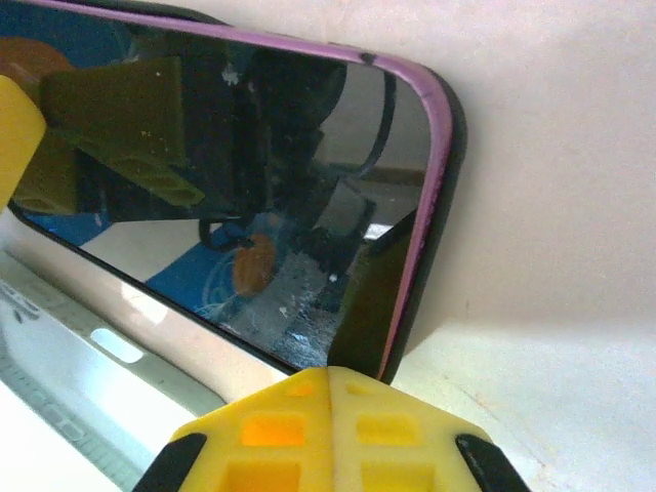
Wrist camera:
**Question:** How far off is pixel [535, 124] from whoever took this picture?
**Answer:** Looks like 6.7 cm.

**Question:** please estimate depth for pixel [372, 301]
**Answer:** Depth: 8.4 cm.

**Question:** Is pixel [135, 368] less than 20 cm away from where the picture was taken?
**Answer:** Yes.

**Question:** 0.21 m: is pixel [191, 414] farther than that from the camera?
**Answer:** No.

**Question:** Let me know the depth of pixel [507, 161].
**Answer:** Depth: 7.1 cm.

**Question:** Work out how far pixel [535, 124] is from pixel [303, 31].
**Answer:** Around 4.9 cm.

